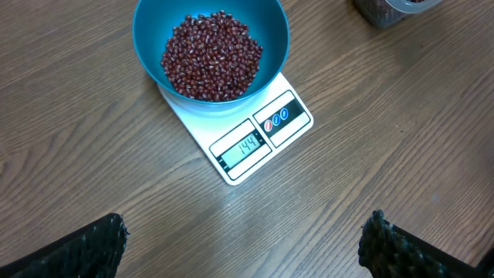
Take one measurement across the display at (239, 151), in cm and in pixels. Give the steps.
Real size ≈ 5.1 cm
Opposite edges: (225, 162), (256, 139)
Apparent size = √((256 − 225)² + (162 − 139)²) = 39 px
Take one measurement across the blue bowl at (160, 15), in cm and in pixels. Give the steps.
Real size ≈ 15.8 cm
Opposite edges: (137, 52), (288, 52)
Apparent size = 288 − 137 = 151 px
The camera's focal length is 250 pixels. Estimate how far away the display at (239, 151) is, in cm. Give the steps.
Depth = focal length × real size ÷ apparent size = 250 × 5.1 ÷ 39 = 32.7 cm
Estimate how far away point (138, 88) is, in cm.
34.6
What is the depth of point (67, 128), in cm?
32.3
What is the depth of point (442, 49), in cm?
43.2
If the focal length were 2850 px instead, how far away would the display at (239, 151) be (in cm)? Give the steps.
Depth = focal length × real size ÷ apparent size = 2850 × 5.1 ÷ 39 = 372.7 cm
